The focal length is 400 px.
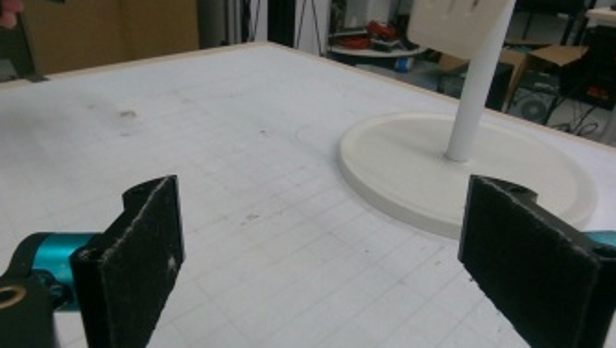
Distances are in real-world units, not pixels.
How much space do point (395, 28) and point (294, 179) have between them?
3185 millimetres

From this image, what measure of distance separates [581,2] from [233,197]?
312.3cm

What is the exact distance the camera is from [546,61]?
91.03 inches

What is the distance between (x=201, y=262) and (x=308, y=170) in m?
0.138

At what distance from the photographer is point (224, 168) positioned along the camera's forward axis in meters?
0.343

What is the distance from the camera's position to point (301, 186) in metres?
0.324

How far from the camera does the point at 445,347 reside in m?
0.203

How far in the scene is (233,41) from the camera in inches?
88.71

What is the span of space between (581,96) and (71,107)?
116.32 inches

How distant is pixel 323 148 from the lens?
0.387 m

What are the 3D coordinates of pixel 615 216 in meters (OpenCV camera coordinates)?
(0.231, 0.032, 0.317)

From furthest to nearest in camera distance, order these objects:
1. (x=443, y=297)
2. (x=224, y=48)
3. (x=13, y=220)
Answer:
(x=224, y=48), (x=13, y=220), (x=443, y=297)

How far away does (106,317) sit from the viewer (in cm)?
6.4

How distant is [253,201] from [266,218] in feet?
0.076

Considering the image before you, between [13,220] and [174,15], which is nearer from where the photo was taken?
[13,220]

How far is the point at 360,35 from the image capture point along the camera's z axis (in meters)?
3.010

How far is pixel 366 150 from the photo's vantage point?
0.364 metres

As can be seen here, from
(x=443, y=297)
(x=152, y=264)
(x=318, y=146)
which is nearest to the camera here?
(x=152, y=264)

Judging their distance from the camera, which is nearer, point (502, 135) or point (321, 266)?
point (321, 266)

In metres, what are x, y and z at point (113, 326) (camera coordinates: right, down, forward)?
(-0.033, 0.026, 0.065)

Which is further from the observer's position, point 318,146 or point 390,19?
point 390,19

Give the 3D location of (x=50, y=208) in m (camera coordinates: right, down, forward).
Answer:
(-0.187, 0.025, 0.278)

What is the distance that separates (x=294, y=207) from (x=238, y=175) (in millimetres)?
62
